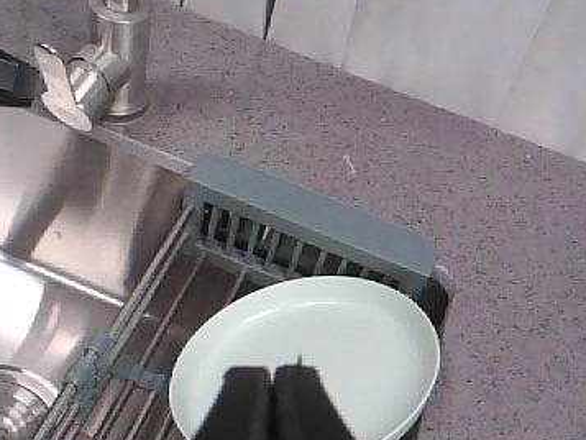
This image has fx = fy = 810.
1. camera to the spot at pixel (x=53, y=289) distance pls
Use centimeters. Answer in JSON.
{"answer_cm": 74.0}
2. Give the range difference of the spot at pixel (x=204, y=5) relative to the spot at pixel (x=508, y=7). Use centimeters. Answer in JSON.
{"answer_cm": 9.8}
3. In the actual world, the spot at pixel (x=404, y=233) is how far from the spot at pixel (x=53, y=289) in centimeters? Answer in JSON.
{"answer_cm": 33.6}
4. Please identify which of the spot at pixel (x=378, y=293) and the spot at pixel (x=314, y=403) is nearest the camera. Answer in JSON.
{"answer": "spot at pixel (x=314, y=403)"}
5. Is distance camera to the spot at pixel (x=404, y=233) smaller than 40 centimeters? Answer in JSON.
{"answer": false}
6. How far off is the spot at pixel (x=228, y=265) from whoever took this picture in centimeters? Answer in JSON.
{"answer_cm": 64.2}
